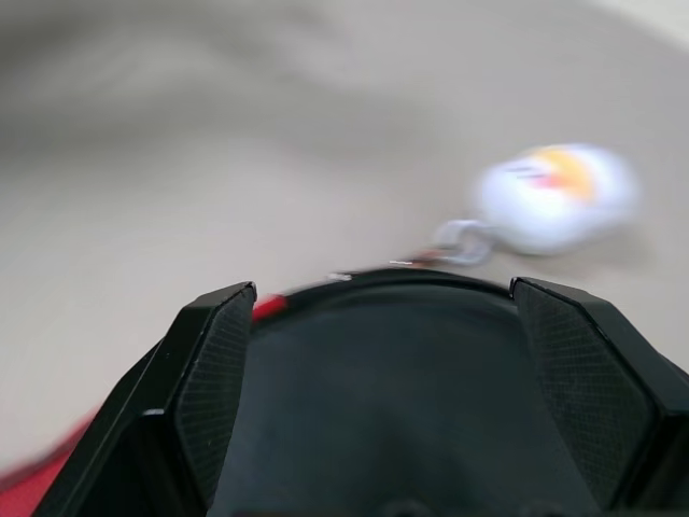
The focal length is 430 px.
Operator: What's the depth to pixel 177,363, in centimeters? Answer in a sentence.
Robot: Relative to the camera, pixel 177,363 sits at a depth of 6.6 centimeters.
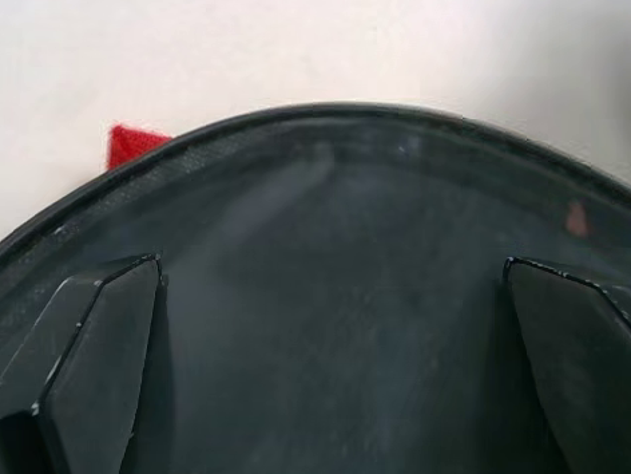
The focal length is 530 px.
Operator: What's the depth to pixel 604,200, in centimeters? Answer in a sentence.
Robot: Relative to the camera, pixel 604,200 sits at a depth of 11.8 centimeters.
